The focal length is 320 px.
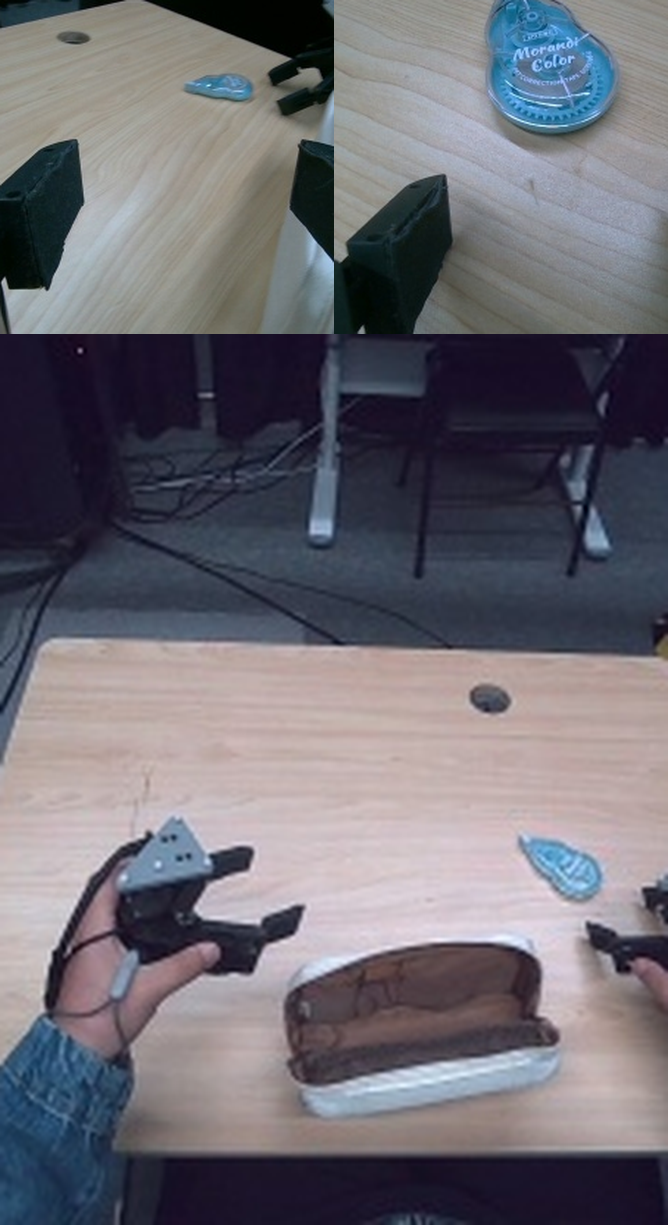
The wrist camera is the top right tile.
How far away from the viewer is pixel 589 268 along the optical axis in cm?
9.6

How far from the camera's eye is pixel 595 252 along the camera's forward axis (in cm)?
9.9

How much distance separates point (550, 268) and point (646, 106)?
0.250 ft

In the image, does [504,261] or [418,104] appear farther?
[418,104]

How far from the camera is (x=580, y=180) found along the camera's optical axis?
0.111m

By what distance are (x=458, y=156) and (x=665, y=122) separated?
0.268ft

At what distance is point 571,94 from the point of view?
0.115m

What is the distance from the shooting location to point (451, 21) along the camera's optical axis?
0.162m

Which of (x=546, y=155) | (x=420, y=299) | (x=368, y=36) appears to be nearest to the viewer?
(x=420, y=299)

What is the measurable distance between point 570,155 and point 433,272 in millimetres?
65

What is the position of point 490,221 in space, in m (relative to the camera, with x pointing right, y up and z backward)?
(-0.003, -0.018, -0.108)

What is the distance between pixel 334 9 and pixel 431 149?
107 millimetres

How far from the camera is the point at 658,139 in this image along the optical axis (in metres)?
0.116

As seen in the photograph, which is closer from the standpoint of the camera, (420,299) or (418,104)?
(420,299)

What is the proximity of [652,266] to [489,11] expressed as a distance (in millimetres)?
141

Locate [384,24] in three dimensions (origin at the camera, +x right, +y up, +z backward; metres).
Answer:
(-0.057, 0.070, -0.165)

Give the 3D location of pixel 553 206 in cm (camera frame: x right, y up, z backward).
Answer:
(1.8, -1.4, -10.8)

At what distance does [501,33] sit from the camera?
137 mm

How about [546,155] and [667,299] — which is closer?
[667,299]

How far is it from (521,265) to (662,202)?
0.053 metres

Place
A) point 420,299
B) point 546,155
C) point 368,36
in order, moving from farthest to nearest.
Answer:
point 368,36, point 546,155, point 420,299

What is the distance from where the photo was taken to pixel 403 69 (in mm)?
148

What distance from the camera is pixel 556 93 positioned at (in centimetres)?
11.6
